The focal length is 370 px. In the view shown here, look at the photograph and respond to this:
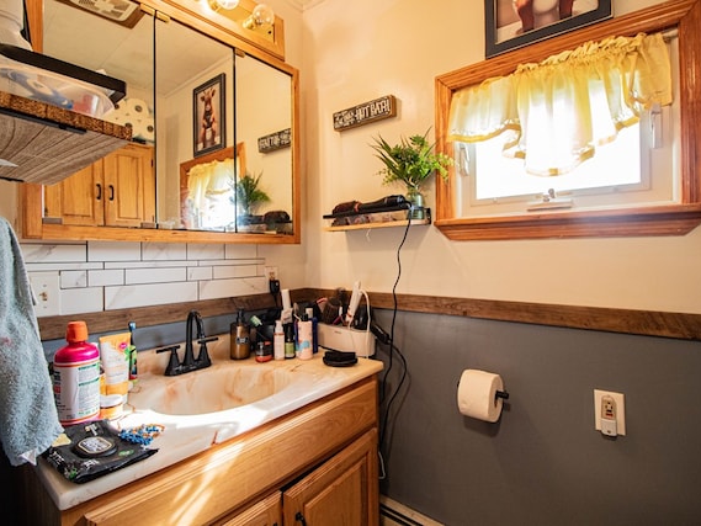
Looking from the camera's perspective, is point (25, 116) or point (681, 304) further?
point (681, 304)

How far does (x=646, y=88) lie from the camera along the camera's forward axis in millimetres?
1008

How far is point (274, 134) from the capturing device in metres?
1.65

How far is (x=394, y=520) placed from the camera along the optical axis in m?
1.52

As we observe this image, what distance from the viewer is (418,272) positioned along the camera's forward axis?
4.82 ft

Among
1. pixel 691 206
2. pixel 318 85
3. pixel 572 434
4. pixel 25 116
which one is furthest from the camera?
pixel 318 85

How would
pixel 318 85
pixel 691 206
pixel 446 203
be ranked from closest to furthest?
pixel 691 206
pixel 446 203
pixel 318 85

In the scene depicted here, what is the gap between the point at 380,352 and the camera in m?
1.58

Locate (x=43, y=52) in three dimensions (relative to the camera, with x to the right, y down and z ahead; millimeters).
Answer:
(-830, -571, 1007)

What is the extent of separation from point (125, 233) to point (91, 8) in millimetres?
673

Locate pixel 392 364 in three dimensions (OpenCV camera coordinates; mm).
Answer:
(175, 422, 1549)

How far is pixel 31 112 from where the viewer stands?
1.92 feet

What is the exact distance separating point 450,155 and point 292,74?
0.85 metres

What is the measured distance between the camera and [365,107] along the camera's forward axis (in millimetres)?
1567

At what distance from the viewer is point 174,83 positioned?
4.21ft

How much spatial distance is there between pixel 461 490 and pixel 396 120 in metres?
1.46

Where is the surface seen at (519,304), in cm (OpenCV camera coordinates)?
(56, 14, 123)

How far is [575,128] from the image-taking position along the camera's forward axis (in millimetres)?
1096

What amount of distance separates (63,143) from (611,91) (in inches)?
53.2

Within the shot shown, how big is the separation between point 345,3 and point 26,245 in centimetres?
159

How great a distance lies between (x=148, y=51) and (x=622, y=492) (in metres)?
2.01

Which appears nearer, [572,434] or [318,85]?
[572,434]
